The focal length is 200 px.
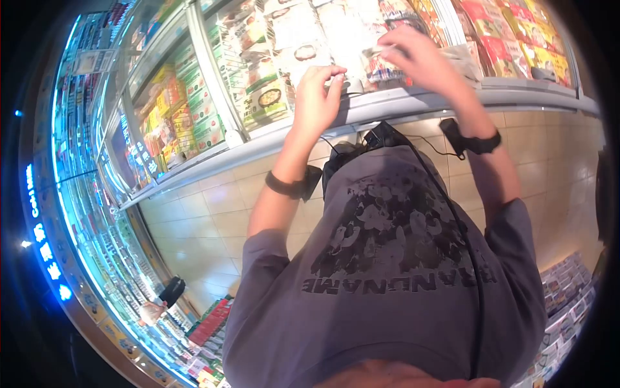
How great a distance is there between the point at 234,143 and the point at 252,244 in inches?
12.79

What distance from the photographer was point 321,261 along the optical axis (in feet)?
0.87

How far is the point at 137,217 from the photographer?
3091 mm

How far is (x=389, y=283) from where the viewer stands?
189mm

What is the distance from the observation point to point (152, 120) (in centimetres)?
112.3

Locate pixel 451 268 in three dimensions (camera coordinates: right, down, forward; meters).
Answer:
(0.154, 0.078, 0.163)

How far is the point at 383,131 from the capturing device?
609 mm

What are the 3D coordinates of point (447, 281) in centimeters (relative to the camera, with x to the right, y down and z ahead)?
(14.4, 8.8, 15.4)

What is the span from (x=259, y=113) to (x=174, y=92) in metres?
0.72

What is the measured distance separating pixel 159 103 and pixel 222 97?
1019 mm

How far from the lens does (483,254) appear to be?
0.508 ft

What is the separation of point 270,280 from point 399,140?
0.55 metres

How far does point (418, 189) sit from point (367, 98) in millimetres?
217

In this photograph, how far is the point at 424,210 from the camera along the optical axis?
0.27 metres

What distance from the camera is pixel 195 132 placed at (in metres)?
1.00

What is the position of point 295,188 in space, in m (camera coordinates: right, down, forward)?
(-0.023, -0.013, 0.357)

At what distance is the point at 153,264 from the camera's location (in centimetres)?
337.8
